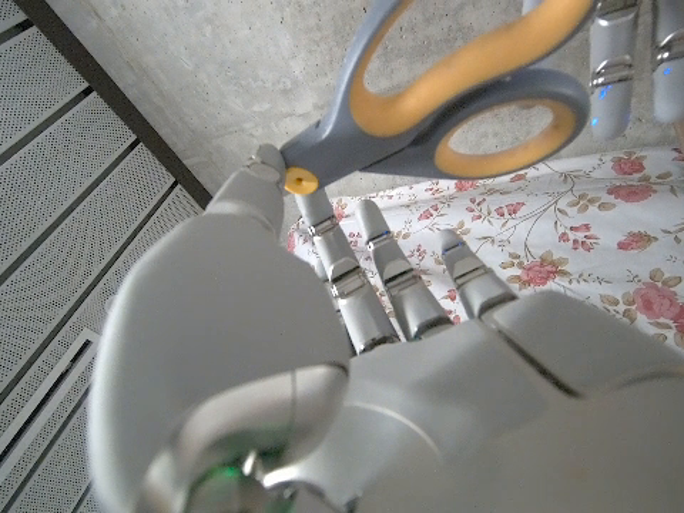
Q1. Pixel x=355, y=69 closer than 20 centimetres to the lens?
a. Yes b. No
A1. a

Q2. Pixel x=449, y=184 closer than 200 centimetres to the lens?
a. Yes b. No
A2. a

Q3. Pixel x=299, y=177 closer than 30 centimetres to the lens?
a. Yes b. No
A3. a

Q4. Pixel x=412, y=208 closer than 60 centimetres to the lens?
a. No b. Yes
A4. a

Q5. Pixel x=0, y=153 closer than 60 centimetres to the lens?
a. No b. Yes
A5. a

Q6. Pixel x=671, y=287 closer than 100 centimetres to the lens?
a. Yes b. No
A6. a

